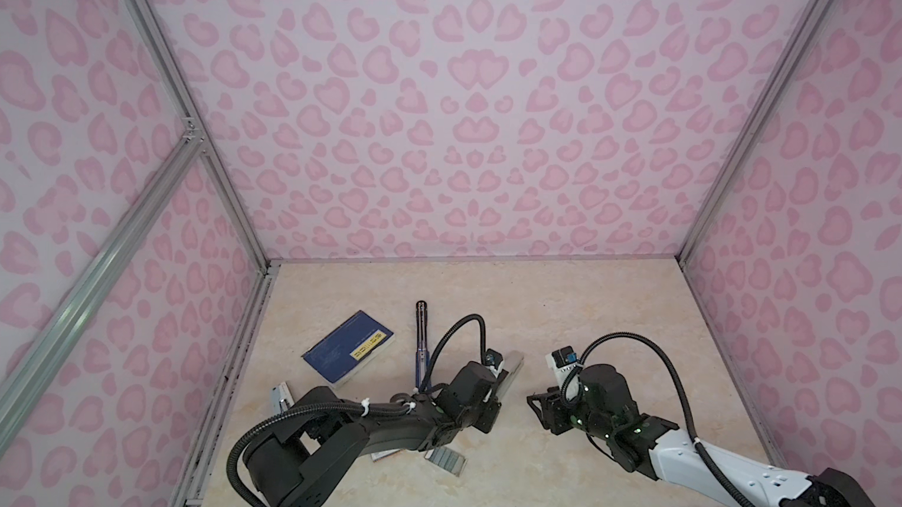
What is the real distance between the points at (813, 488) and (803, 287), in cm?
57.4
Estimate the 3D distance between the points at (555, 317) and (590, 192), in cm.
32.6
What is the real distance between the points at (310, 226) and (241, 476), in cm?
61.9
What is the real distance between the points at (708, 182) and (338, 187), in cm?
91.1
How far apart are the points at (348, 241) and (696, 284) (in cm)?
97.2
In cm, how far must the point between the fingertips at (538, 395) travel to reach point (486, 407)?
12.2
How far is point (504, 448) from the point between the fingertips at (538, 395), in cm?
13.0
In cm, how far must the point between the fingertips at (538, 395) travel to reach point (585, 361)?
15.4
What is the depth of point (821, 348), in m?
0.838
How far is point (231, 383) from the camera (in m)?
1.010
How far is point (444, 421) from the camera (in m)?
0.674
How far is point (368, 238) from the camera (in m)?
1.206
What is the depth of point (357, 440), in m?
0.480
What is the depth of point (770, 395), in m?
0.970
